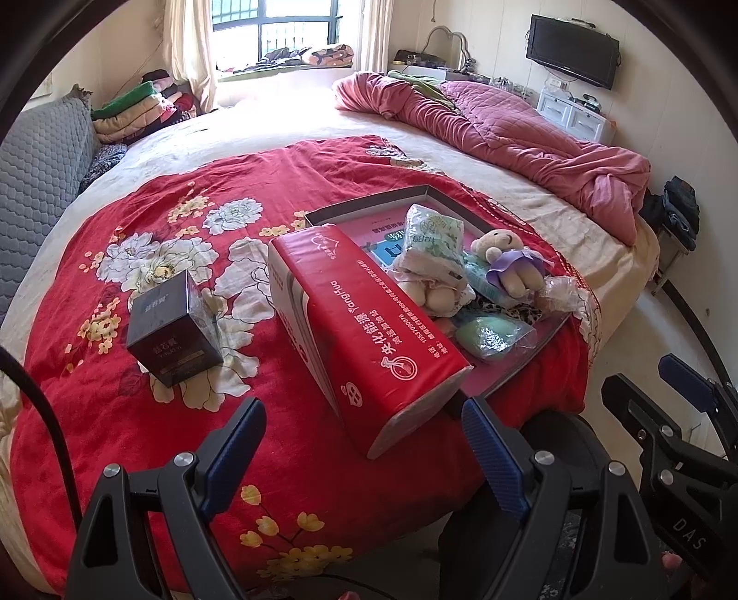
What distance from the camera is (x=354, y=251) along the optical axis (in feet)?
0.738

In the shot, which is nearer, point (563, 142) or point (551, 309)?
point (551, 309)

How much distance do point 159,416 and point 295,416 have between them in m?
0.141

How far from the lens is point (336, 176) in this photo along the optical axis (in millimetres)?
484

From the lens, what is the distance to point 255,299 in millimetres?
287

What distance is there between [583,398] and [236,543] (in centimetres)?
41.8

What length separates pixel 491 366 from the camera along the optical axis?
0.253 metres

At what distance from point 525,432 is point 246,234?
42.4cm

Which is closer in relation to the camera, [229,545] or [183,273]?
[229,545]

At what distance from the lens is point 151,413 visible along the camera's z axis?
207 millimetres

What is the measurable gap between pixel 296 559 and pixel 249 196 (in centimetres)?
52.5

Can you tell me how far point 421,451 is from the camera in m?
0.211

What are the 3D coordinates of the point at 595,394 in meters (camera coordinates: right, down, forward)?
(0.826, 0.260, 0.750)

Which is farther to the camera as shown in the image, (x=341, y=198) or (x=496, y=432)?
(x=341, y=198)

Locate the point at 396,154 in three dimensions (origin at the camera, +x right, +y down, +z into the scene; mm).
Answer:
(74, -410, 604)

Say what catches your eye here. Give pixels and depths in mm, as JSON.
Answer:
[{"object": "long red box", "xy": [364, 318], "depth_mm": 180}, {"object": "dark shallow tray", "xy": [369, 201], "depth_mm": 389}, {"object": "red floral blanket", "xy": [138, 415], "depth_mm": 201}, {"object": "small dark cube box", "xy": [170, 333], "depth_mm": 200}]

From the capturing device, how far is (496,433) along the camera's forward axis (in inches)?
3.30

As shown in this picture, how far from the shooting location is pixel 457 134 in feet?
2.234
